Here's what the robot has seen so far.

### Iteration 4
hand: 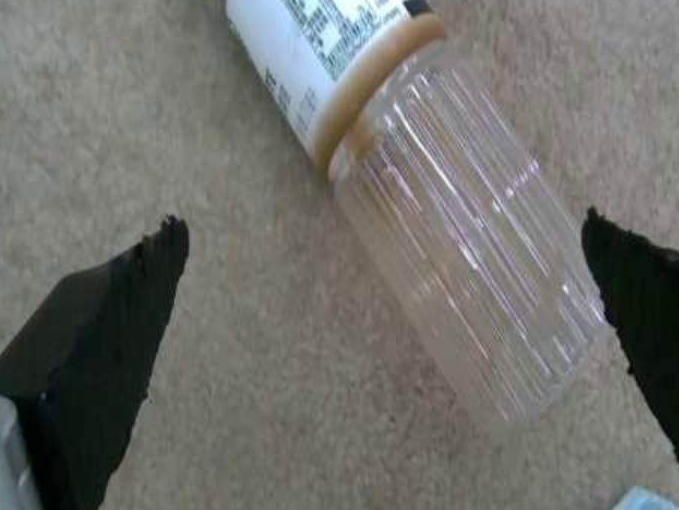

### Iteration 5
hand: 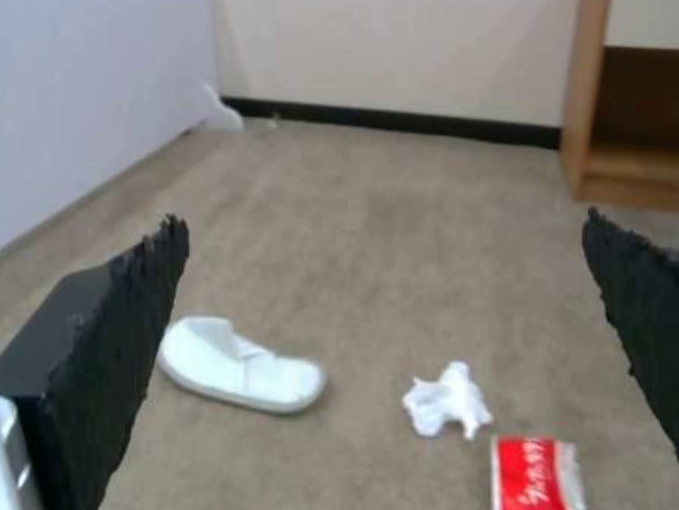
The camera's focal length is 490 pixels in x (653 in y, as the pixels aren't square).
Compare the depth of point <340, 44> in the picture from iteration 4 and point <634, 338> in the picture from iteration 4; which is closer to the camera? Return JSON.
{"value": "point <634, 338> in the picture from iteration 4"}
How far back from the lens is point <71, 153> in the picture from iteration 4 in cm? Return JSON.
{"value_cm": 16.6}
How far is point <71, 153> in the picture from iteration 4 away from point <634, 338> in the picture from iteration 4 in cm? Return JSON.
{"value_cm": 17.0}
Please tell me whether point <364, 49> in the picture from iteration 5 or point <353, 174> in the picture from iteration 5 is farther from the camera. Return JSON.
{"value": "point <364, 49> in the picture from iteration 5"}
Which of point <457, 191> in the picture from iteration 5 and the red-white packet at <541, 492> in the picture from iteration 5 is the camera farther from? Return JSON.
{"value": "point <457, 191> in the picture from iteration 5"}
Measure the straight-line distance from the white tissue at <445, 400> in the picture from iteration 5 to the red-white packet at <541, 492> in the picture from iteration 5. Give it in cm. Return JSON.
{"value_cm": 14.7}
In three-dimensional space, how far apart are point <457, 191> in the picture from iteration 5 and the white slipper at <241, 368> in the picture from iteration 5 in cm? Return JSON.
{"value_cm": 69.2}
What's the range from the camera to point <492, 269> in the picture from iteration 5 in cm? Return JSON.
{"value_cm": 91.2}
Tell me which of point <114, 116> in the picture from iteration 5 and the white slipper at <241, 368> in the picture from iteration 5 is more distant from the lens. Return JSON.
{"value": "point <114, 116> in the picture from iteration 5"}
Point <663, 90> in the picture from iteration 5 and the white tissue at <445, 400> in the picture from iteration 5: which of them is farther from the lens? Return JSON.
{"value": "point <663, 90> in the picture from iteration 5"}
